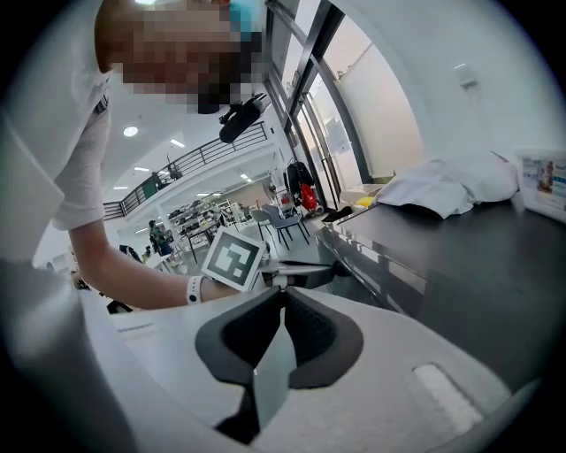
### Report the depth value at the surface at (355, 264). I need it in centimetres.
About 16.0 cm.

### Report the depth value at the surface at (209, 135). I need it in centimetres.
About 427.8 cm.

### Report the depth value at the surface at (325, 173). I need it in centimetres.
About 232.3 cm.

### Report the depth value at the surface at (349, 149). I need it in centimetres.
About 151.6 cm.

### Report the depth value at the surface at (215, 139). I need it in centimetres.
About 433.5 cm.

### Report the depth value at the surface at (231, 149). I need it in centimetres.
About 449.0 cm.

